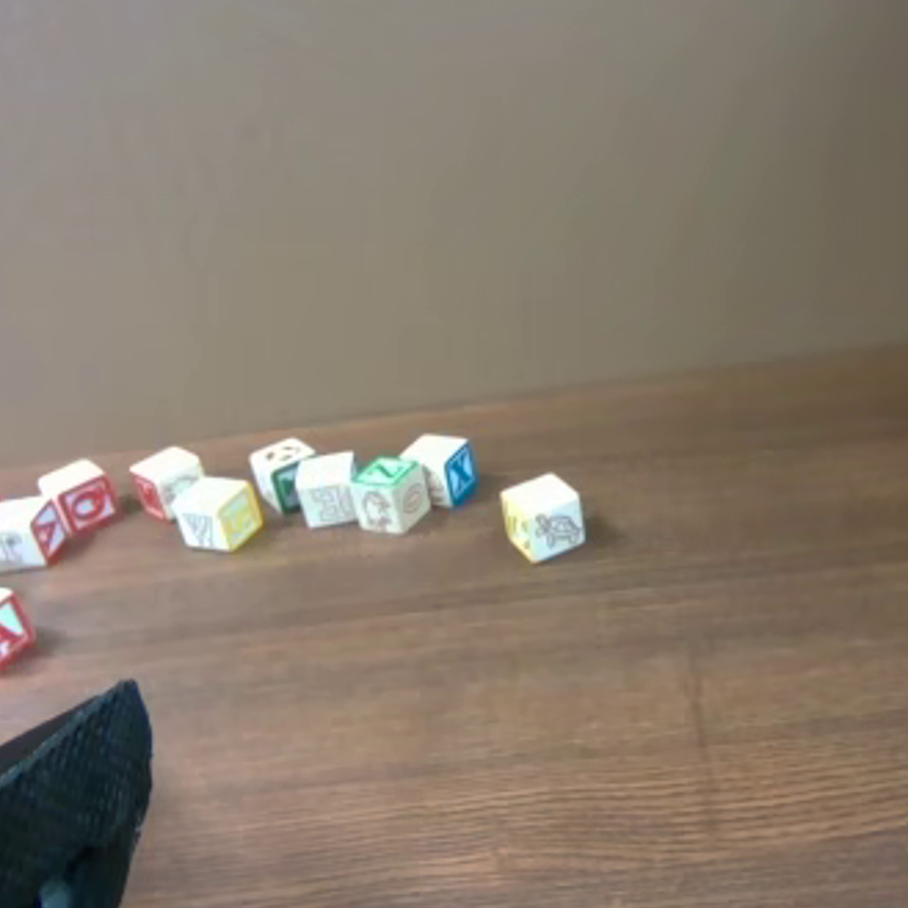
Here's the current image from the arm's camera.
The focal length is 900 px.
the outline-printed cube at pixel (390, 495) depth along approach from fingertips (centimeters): 34.8
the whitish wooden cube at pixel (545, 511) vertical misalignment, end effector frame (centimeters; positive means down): 15.7
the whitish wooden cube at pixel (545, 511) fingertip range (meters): 0.351
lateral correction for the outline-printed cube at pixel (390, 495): left
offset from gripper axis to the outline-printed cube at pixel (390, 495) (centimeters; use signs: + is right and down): -10.8, 16.8
